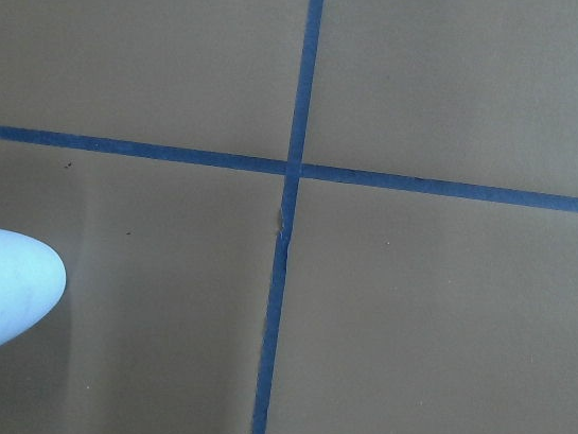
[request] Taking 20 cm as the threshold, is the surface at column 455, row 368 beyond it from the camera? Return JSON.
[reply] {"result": true}
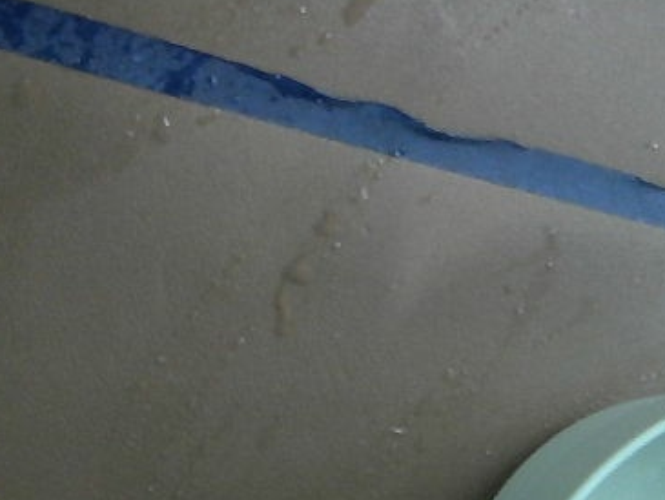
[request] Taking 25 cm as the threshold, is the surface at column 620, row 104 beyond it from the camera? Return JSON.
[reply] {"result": false}
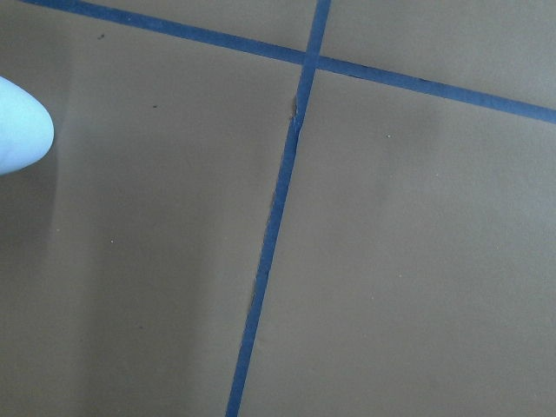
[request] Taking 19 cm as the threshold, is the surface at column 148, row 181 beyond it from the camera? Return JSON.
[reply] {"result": true}
